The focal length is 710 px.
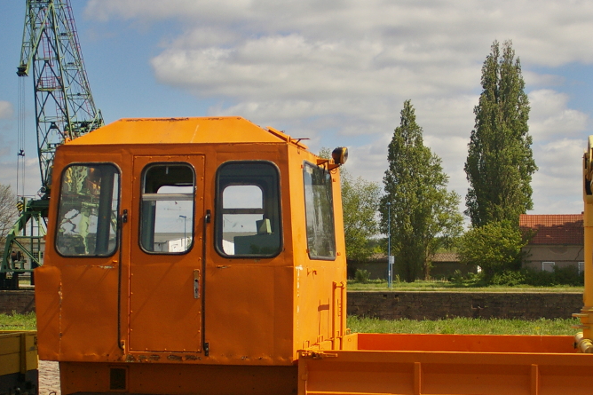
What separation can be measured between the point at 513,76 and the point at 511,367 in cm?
5033

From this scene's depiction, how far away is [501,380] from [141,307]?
2970mm

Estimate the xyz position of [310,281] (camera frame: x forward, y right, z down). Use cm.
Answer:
(598, 12, 72)

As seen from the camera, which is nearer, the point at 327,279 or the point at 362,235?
the point at 327,279

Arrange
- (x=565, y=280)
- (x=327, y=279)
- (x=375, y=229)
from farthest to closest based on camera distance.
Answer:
(x=375, y=229) > (x=565, y=280) > (x=327, y=279)

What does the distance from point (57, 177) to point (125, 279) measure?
1095 mm

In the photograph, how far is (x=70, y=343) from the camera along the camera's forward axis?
604cm

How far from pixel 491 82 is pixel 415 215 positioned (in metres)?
11.8

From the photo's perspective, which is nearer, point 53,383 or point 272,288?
point 272,288

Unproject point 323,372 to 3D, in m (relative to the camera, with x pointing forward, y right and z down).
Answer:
(5.55, 0.22, 1.39)

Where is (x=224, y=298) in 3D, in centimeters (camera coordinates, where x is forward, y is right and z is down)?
(577, -59, 83)

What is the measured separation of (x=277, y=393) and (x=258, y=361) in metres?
0.41

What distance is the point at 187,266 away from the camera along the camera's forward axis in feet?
19.2

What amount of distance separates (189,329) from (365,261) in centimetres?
6824

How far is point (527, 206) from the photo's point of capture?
54654mm

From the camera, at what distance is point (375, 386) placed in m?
5.50

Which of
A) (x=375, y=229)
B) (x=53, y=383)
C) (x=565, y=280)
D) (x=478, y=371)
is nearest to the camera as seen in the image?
(x=478, y=371)

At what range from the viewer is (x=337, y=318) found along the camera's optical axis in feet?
22.3

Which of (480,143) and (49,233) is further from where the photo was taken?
(480,143)

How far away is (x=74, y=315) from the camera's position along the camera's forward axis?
19.9 feet

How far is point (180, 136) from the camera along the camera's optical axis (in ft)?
20.1

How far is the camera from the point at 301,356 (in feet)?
18.1

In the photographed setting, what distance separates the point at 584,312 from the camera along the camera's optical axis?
6490 millimetres
